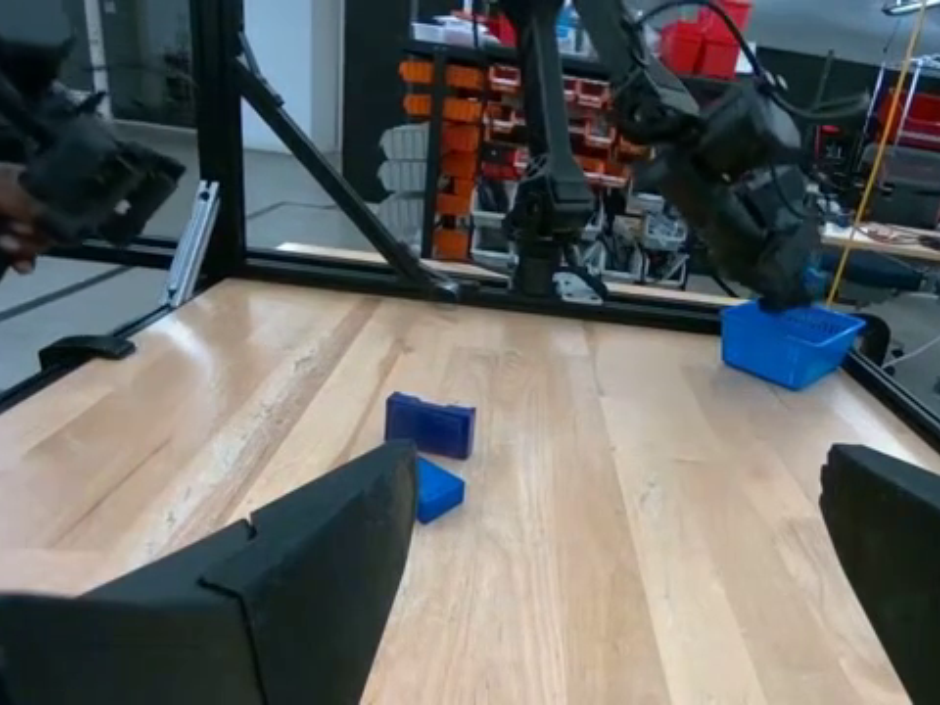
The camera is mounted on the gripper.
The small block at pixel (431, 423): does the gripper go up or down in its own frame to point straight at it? Down.
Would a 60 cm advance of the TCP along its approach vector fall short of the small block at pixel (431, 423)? No.
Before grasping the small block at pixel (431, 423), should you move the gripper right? No.
